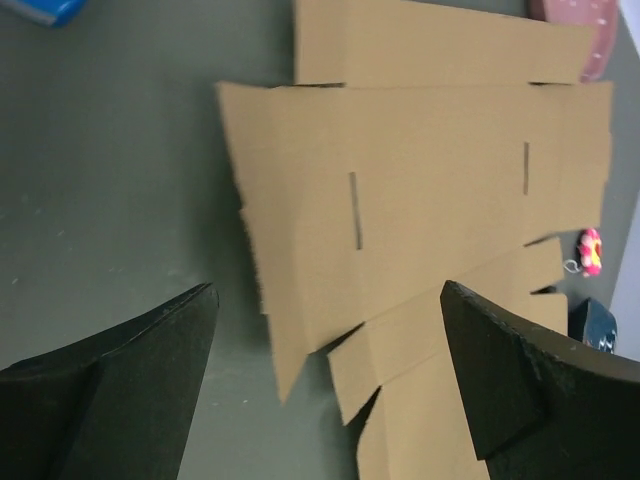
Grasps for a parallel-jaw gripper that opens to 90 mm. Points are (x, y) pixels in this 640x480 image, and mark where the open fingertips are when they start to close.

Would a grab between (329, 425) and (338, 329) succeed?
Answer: Yes

